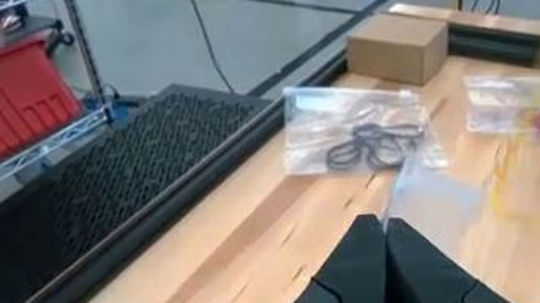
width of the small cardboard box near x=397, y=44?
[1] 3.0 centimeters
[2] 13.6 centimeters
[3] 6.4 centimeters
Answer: [2] 13.6 centimeters
